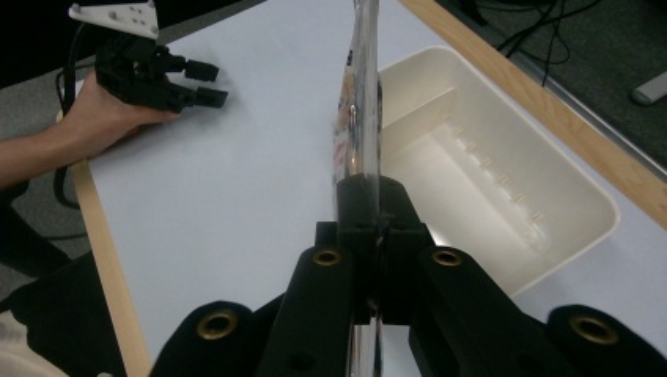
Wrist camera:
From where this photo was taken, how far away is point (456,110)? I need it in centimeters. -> 38.9 cm
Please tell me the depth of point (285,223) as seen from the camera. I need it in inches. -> 14.8 in
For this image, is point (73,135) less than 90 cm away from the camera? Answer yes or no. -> yes
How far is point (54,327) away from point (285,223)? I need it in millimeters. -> 289 mm
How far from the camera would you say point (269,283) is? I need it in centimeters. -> 34.8 cm
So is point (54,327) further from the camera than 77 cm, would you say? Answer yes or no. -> no
